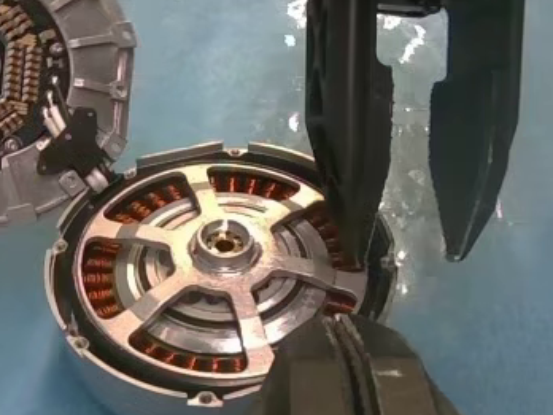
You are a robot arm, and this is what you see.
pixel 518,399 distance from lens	16.7 cm.
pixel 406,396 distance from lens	7.1 cm.
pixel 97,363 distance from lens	14.2 cm.
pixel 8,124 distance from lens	17.9 cm.
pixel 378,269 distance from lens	17.0 cm.
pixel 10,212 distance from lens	17.5 cm.
